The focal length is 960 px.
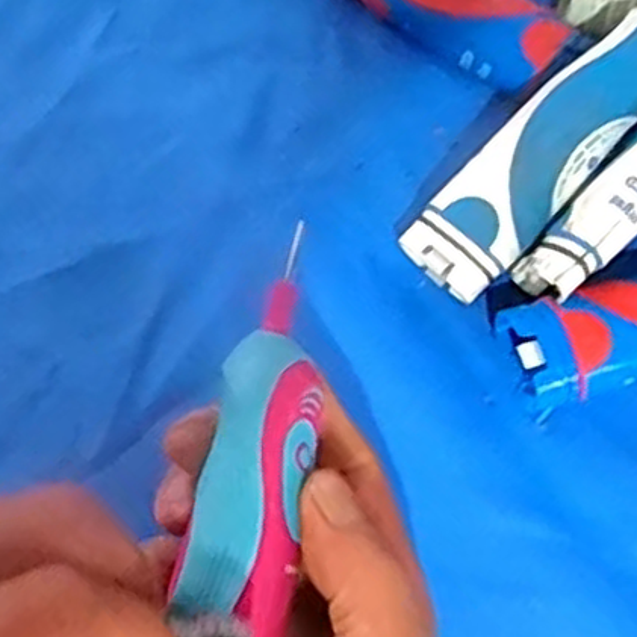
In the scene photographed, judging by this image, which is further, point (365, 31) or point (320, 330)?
point (365, 31)

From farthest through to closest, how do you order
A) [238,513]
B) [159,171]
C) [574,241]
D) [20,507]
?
[159,171], [574,241], [238,513], [20,507]

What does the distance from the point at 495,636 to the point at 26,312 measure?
0.194 m

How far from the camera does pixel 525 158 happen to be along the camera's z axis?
0.343m

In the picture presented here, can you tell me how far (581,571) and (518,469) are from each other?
0.037 meters

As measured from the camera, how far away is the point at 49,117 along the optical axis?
0.371 metres

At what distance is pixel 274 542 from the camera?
0.814ft

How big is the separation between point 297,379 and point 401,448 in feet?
0.304

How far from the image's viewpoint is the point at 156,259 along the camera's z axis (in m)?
0.356

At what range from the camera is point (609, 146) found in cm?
34.4

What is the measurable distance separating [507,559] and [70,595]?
0.168 meters

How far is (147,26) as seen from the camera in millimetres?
390

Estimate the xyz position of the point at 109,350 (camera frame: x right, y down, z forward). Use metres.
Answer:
(-0.075, 0.011, 0.344)

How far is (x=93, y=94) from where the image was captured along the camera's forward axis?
37.6 cm

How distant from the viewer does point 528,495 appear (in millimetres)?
335

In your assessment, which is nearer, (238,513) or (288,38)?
(238,513)

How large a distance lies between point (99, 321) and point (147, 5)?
5.57 inches

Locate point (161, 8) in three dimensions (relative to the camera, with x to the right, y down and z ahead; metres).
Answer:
(-0.066, -0.130, 0.395)

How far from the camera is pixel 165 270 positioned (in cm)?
35.5

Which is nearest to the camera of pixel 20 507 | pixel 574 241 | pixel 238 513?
pixel 20 507

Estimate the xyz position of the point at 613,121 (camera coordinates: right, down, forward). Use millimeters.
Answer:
(102, -69, 344)

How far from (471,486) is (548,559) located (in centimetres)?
3.3

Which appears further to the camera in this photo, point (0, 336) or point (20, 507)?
point (0, 336)
